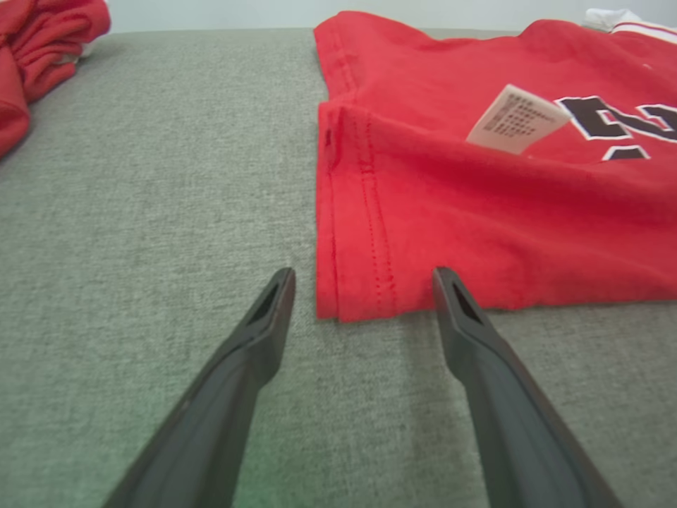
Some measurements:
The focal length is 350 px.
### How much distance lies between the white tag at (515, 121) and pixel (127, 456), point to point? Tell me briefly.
15.5cm

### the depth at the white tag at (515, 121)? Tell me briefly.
Close to 11.6cm.

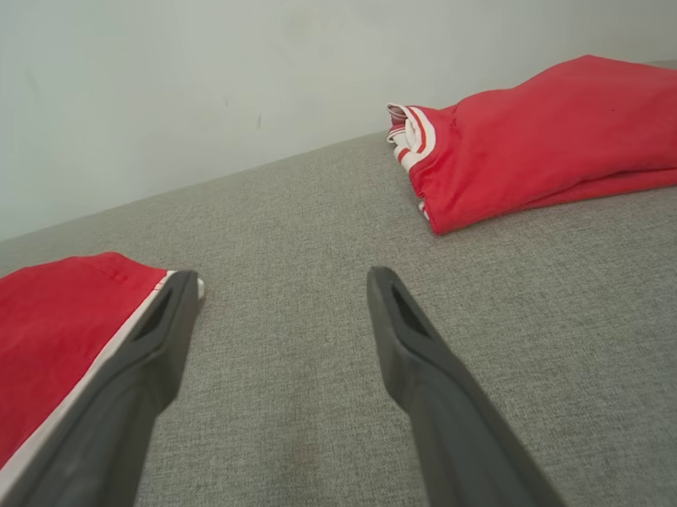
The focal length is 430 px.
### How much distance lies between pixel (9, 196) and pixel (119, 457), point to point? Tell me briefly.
67.5cm

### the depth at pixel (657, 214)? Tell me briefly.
Close to 22.0cm.

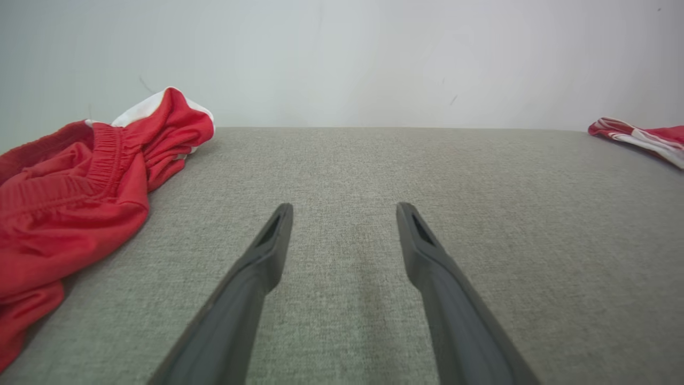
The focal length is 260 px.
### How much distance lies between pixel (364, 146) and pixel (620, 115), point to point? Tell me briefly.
66.3cm

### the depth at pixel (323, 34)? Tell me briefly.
Close to 41.9cm.

